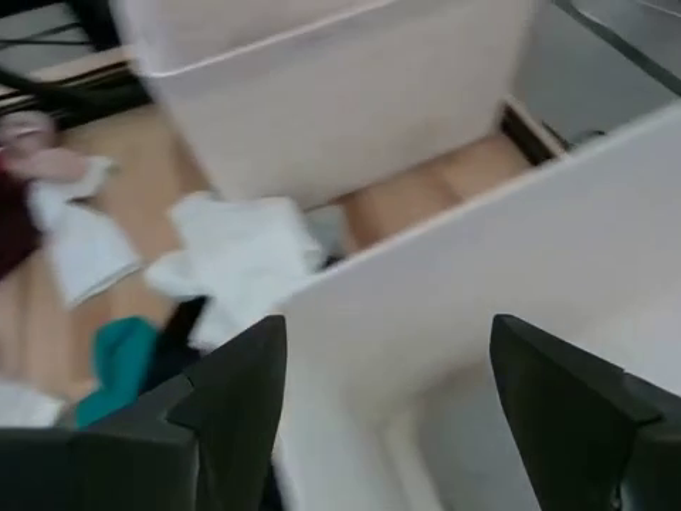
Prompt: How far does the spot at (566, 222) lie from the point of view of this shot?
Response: The spot at (566, 222) appears at a camera distance of 24.4 centimetres.

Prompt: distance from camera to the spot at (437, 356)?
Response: In camera coordinates, the spot at (437, 356) has a depth of 32.6 centimetres.

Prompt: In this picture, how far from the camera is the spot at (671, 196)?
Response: Seen from the camera, the spot at (671, 196) lies at a depth of 26.8 centimetres.

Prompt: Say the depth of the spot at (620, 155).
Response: In this image, the depth of the spot at (620, 155) is roughly 21.6 centimetres.

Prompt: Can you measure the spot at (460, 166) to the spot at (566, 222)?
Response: The segment joining the spot at (460, 166) and the spot at (566, 222) has a length of 30.0 centimetres.

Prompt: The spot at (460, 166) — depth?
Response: The spot at (460, 166) is at a depth of 53.1 centimetres.

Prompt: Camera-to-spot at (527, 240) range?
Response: The distance between the camera and the spot at (527, 240) comes out to 24.3 centimetres.

